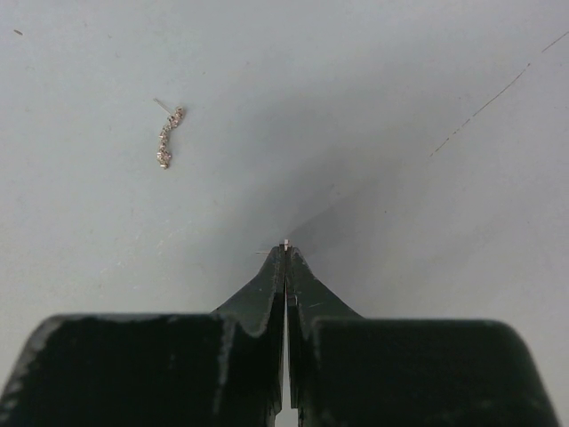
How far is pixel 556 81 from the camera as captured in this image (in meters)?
0.17

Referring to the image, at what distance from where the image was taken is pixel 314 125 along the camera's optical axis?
15.4cm

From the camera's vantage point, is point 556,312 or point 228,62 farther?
point 556,312

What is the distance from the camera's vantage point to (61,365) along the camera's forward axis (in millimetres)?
31

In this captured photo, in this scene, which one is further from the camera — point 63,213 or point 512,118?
point 512,118

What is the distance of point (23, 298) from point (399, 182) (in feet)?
0.56

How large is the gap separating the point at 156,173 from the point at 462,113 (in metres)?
0.14

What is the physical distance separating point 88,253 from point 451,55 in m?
0.18

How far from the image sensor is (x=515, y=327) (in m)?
0.17

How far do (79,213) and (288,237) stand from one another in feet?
0.29

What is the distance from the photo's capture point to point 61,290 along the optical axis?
5.68 inches

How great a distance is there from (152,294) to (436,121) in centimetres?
15.0

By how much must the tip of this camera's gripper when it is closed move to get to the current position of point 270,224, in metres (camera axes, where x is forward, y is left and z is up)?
(0.004, 0.007, 0.013)

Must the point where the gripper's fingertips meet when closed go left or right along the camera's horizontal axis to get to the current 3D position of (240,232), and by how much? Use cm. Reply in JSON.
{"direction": "left", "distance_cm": 2.0}

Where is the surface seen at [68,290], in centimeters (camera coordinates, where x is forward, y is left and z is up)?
(14.5, 9.3, -3.1)

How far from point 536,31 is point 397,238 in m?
0.12

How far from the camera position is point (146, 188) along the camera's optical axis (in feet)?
0.48

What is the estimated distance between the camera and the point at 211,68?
5.82 inches

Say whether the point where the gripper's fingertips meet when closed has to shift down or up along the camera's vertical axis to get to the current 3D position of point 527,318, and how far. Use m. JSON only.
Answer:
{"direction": "down", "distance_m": 0.034}

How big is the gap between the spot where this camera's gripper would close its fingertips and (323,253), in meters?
0.02

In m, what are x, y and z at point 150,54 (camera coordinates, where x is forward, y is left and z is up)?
(0.145, 0.058, 0.068)

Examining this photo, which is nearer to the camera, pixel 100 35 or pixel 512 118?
pixel 100 35

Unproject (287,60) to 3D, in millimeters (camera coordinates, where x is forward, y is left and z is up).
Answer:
(152, 0, 68)

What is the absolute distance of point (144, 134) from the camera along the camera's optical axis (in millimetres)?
146

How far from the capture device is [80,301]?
14.5 cm
